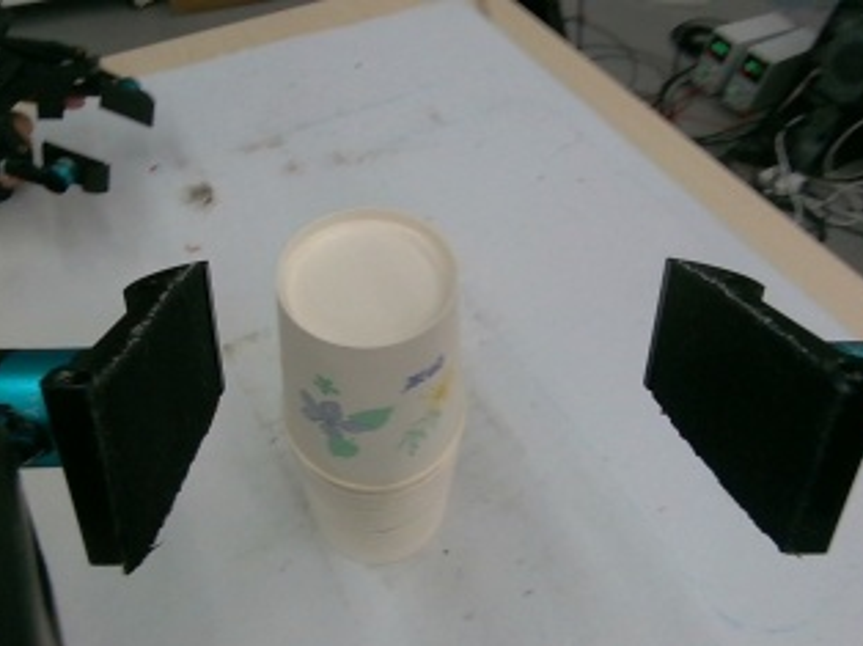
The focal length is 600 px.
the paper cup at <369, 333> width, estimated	5.5 cm
